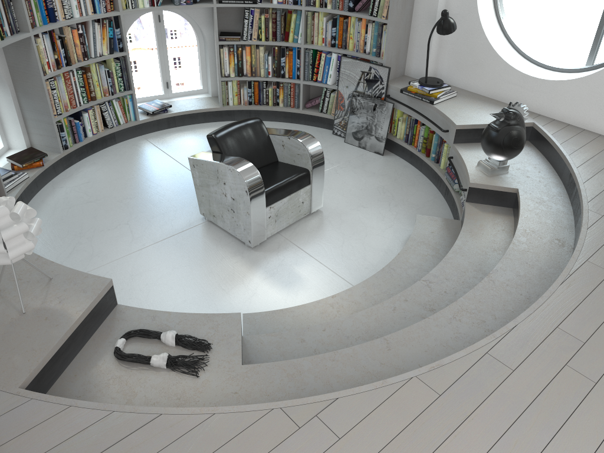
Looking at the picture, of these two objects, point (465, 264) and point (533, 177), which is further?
point (533, 177)

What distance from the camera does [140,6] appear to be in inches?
200

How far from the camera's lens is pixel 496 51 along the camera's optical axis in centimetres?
471

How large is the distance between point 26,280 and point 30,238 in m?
0.41

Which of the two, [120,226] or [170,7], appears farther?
[170,7]

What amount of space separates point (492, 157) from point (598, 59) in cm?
3706

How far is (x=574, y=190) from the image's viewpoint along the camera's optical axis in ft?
12.1

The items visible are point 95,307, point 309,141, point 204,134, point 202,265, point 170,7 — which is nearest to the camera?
point 95,307

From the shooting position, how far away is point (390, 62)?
5156mm

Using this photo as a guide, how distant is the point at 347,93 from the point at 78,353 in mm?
3871

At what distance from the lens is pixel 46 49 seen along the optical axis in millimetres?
4514

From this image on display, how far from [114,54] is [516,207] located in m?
3.91

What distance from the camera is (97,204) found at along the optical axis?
14.8ft

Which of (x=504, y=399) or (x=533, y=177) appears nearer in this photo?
(x=504, y=399)

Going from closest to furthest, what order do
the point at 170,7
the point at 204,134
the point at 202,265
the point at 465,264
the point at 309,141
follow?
1. the point at 465,264
2. the point at 202,265
3. the point at 309,141
4. the point at 170,7
5. the point at 204,134

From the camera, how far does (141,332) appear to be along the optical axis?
255cm

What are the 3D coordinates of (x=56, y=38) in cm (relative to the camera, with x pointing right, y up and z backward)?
(-219, 153, -465)

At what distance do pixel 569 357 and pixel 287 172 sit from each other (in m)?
2.46

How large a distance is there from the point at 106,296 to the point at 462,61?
12.9ft

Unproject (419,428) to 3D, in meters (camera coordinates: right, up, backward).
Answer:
(0.45, -0.83, -1.99)

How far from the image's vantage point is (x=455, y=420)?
203 cm

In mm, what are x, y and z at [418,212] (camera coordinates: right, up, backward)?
(1007, -11, -4518)

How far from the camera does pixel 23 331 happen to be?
2.35 metres
